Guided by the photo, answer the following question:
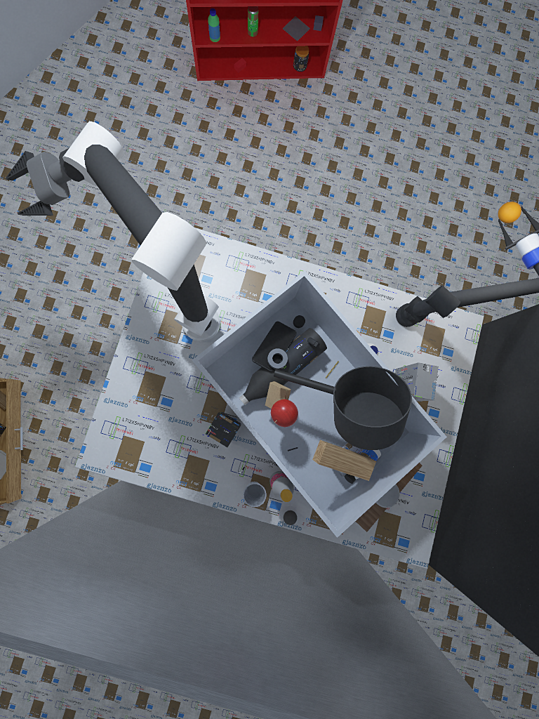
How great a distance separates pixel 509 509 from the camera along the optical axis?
108.4cm

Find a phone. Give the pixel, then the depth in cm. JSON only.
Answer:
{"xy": [273, 342], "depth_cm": 125.8}

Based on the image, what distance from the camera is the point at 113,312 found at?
215.9 centimetres

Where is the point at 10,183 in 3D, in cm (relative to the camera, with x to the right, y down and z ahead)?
(-140.0, -95.2, 221.2)

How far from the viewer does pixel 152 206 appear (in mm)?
761

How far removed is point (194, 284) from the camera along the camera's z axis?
2.806ft

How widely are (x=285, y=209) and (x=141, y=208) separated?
65.98 inches

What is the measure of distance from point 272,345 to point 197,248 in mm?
580

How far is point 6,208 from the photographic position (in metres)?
2.193

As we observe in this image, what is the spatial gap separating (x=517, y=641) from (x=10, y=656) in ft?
8.166

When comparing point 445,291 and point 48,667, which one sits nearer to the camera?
point 445,291

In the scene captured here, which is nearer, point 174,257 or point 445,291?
point 174,257

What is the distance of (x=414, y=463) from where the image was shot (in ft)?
3.598

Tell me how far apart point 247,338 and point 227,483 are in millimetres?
461

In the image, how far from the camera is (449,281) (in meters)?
2.296

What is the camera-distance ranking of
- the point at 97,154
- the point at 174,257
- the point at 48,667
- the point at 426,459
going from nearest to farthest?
the point at 174,257
the point at 97,154
the point at 426,459
the point at 48,667

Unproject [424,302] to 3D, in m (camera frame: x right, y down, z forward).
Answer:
(0.432, -0.158, 1.141)

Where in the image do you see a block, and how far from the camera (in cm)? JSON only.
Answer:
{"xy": [344, 460], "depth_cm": 108.9}

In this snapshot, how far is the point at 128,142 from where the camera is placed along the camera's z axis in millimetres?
2282
